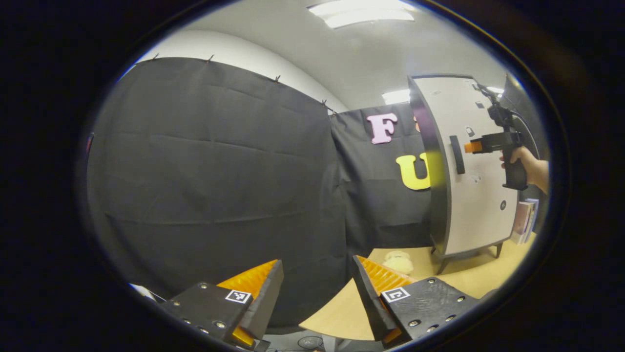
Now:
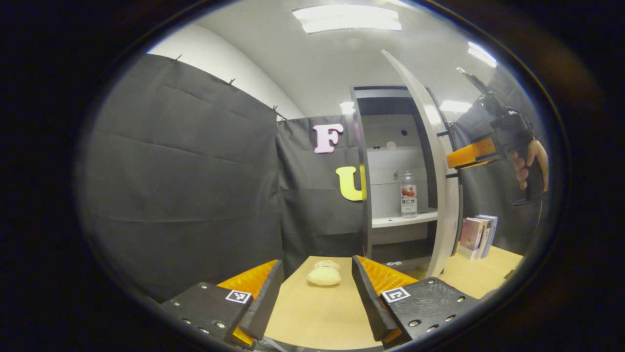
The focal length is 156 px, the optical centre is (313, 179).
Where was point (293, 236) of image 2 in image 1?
[356, 229]
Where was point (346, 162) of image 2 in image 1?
[405, 150]
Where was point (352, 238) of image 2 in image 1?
[416, 229]
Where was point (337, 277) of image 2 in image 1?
[410, 267]
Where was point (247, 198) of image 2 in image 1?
[311, 192]
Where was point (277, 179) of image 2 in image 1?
[338, 171]
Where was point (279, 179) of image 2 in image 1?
[340, 172]
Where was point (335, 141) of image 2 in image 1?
[391, 130]
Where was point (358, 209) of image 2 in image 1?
[422, 198]
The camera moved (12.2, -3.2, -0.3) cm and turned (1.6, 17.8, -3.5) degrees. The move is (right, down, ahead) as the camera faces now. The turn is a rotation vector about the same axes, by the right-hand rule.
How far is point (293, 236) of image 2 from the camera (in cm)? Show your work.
Match in image 1: (356, 229)
Lens distortion: too large to triangulate
Depth by eye ≈ 131.9 cm
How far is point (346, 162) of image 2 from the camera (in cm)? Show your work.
Match in image 1: (405, 150)
Lens distortion: too large to triangulate
Depth by eye ≈ 142.0 cm
